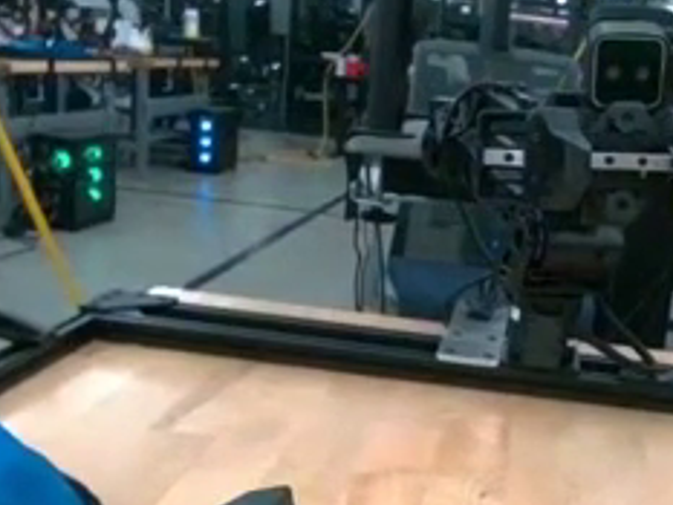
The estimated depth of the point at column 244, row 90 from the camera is 627.7 cm.
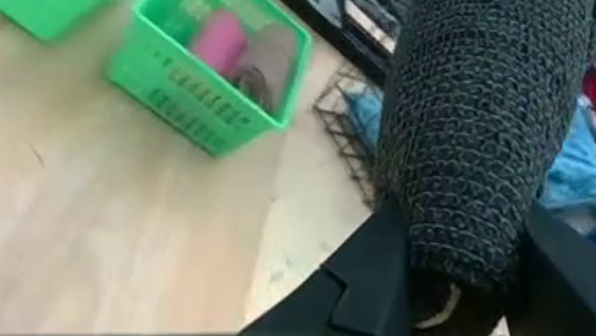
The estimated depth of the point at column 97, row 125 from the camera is 33.3 cm.
